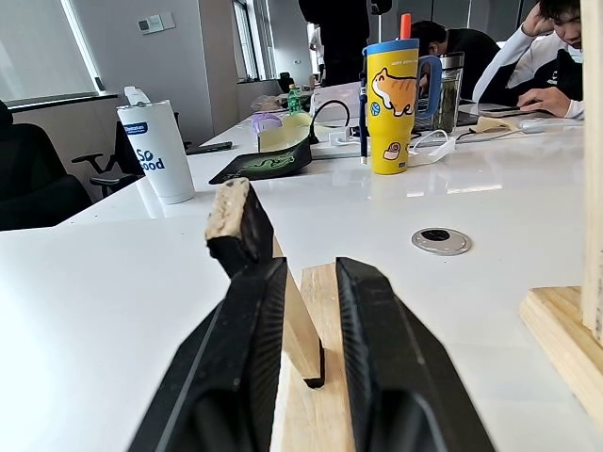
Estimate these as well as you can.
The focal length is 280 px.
Q: So how far away from us is the surface at 492,286 in this picture, in centimetres?
A: 24.1 centimeters
Q: How far is the surface at 325,379 from where the picture was taken, in centimetres?
A: 16.8 centimeters
Q: What's the depth of the surface at 32,259 in this frame, in centimetres?
A: 39.5 centimeters
Q: If you stretched a string from the surface at 492,286 straight to the surface at 32,259, how long would it be, in centimetres?
A: 56.0 centimeters
